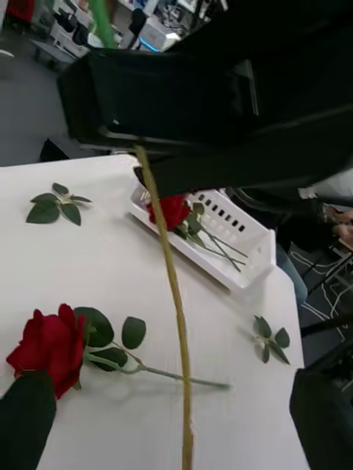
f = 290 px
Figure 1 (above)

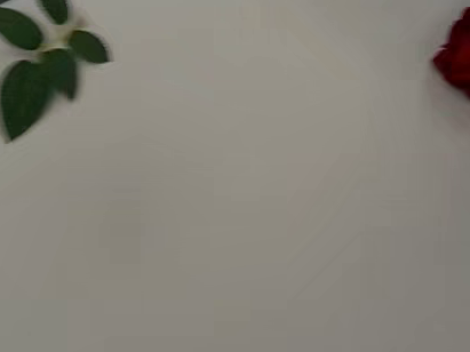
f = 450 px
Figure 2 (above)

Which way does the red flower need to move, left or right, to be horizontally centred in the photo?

Left.

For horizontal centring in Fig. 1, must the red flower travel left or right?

Right.

